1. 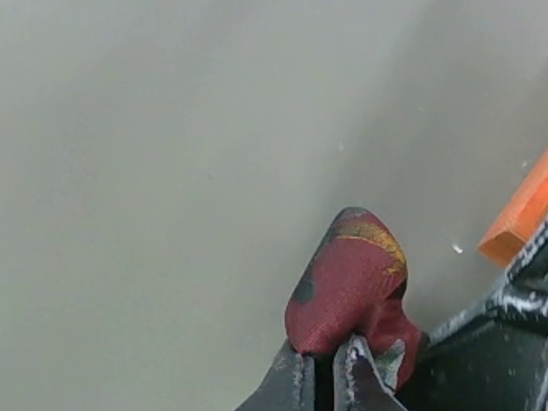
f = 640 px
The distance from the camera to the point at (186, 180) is 29.1 cm.
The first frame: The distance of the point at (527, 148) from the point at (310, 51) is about 10.8 cm.
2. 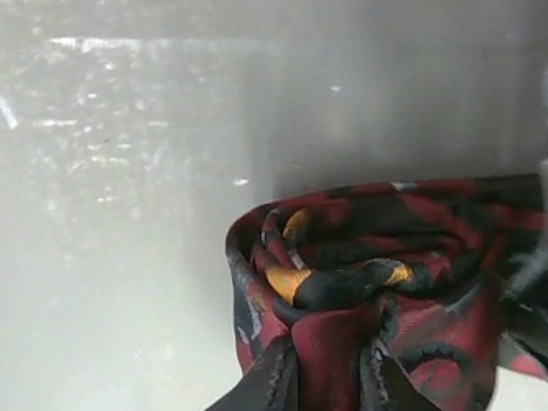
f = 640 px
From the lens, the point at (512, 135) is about 18.8 cm away.
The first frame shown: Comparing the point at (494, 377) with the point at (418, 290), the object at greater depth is the point at (418, 290).
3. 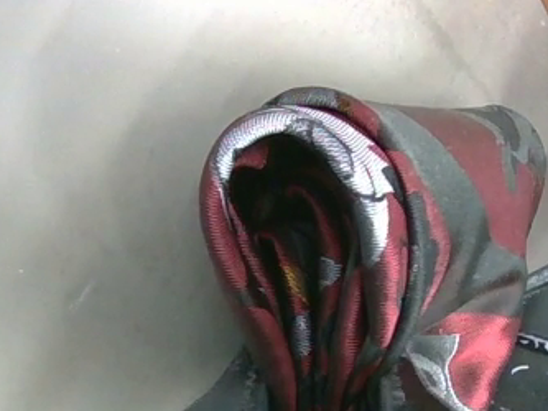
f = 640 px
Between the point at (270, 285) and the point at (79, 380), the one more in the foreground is the point at (270, 285).
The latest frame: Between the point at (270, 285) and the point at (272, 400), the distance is 2.0 cm.
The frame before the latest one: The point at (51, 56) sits 19.8 cm from the camera.
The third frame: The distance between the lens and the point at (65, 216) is 12.7 cm.
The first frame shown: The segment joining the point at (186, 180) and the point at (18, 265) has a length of 8.2 cm.
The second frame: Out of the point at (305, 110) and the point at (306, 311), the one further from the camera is the point at (305, 110).
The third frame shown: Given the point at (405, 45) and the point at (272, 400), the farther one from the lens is the point at (405, 45).
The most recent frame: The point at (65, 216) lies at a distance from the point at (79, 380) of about 3.4 cm.
